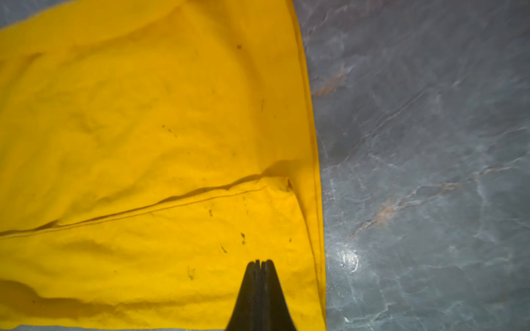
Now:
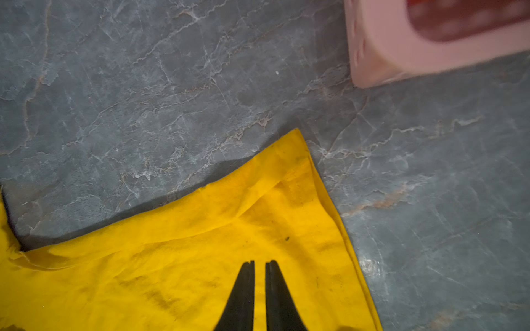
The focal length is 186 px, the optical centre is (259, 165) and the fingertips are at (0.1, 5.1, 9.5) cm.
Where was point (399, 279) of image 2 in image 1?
[343, 172]
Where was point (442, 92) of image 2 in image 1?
out of view
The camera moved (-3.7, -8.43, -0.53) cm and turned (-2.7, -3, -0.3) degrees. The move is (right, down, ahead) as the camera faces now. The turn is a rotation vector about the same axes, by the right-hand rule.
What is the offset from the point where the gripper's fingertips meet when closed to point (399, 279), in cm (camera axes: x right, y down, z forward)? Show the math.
Match in image 1: (343, 172)
Lens distortion: small
With the camera's turn undone = (343, 172) rotated by (2.7, 3, 0.3) degrees = (355, 164)
Shift in y = 164 - 279 = -115 px
Pixels from centre = 164 - 165 = -1 px
Depth = (focal length · move down - pixels from centre · move ahead) / shift = (186 · (-8.43) - (-1) · (-0.53)) / (-115) = (-1567.98 - 0.53) / (-115) = -1568.51 / (-115) = 13.6 cm
Right of the camera ≈ 10.2 cm
Down from the camera ≈ 7.8 cm
From the fingertips = (right, down, depth) - fingertips = (10.2, 7.8, 13.6) - (0.1, 5.1, 9.5) = (10.1, 2.7, 4.1) cm
If I closed now, would that point be between the fingertips? no
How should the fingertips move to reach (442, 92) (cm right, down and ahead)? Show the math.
Match in image 1: out of view, so can't triangulate
Depth by eye ≈ 11.8 cm
Right of the camera ≈ 11.6 cm
Down from the camera ≈ -4.3 cm
From the fingertips = (right, down, depth) - fingertips = (11.6, -4.3, 11.8) - (0.1, 5.1, 9.5) = (11.5, -9.4, 2.3) cm
If I closed now, would that point be between the fingertips? no
